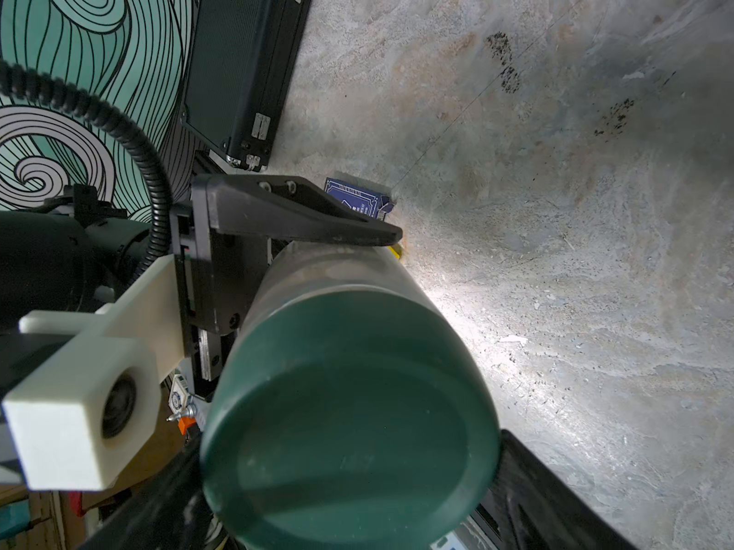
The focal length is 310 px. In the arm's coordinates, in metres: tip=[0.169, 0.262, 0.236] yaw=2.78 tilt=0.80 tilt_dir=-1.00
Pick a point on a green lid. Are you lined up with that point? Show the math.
Green lid: pixel (352, 429)
Where the gripper would land if lowered straight down: (349, 447)
Gap right in the image ≈ 0.014 m
Gap up in the image ≈ 0.016 m
Image right, in the arm's axes = (cos(yaw), sin(yaw)) = (cos(2.78), sin(2.78)) = (-0.935, 0.354)
Image up, in the arm's axes = (-sin(yaw), cos(yaw)) = (-0.354, -0.935)
Move = gap right × image right + gap up × image up = 0.014 × (-0.935, 0.354) + 0.016 × (-0.354, -0.935) = (-0.019, -0.010) m
Goal = tip + move = (0.169, 0.262) + (-0.019, -0.010) = (0.150, 0.252) m
Length of the move = √((-0.019)² + (-0.010)²) = 0.021 m
Lined up (within 0.02 m)? 0.021 ≥ 0.02, so no
